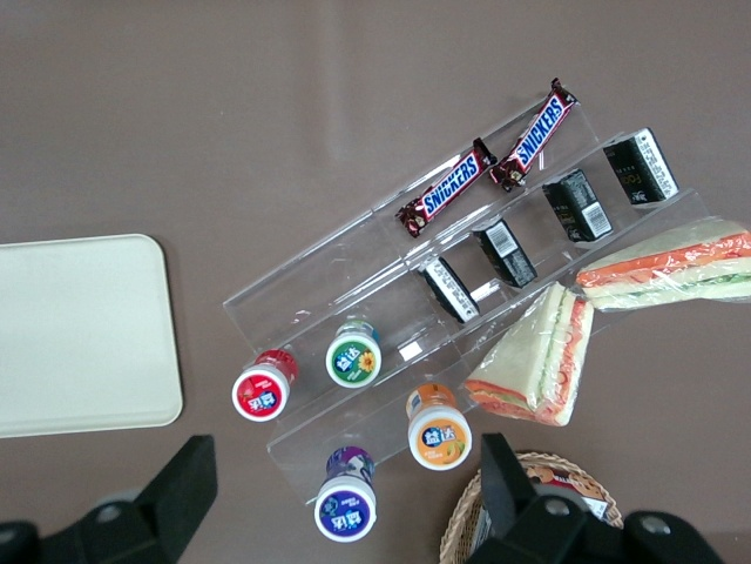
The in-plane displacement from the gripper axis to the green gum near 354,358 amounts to 17 mm left and 60 mm down.
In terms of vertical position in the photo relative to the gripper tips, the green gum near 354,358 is further up.
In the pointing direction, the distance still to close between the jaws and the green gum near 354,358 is 289 mm.
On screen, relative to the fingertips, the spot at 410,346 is higher.
